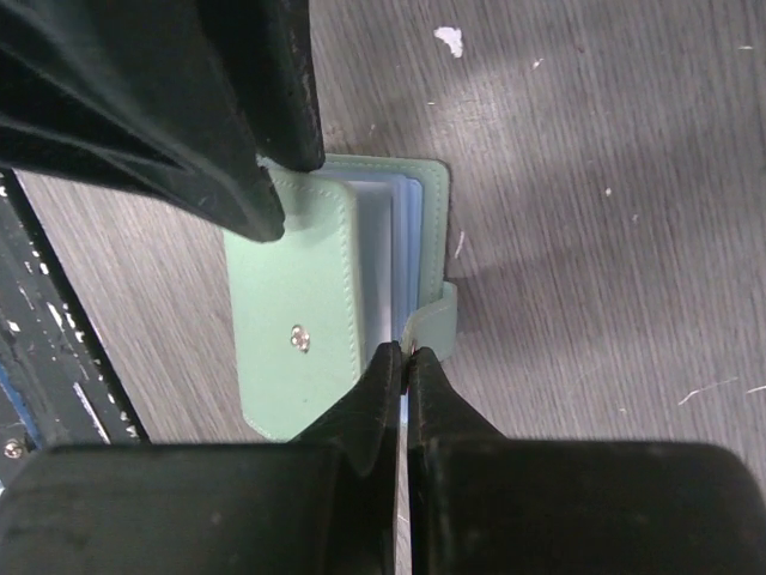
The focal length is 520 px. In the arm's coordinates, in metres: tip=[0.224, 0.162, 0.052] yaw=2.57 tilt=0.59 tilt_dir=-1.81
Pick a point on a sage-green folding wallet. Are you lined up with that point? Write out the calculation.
Sage-green folding wallet: at (329, 286)
Spot straight below the gripper: (428, 312)
Gap right in the image ≈ -0.020 m
Gap up in the image ≈ 0.020 m
Image right, in the arm's axes = (cos(yaw), sin(yaw)) = (cos(2.57), sin(2.57)) = (-0.841, 0.541)
Image up, in the arm's axes = (-sin(yaw), cos(yaw)) = (-0.541, -0.841)
Move = gap right · image right + gap up · image up = -0.020 · (-0.841, 0.541) + 0.020 · (-0.541, -0.841) = (0.006, -0.028) m
Target = tip + move = (0.224, 0.162) + (0.006, -0.028) = (0.230, 0.134) m
Length of the move = √(0.006² + (-0.028)²) = 0.029 m
Lined up (within 0.02 m)? 0.029 ≥ 0.02, so no
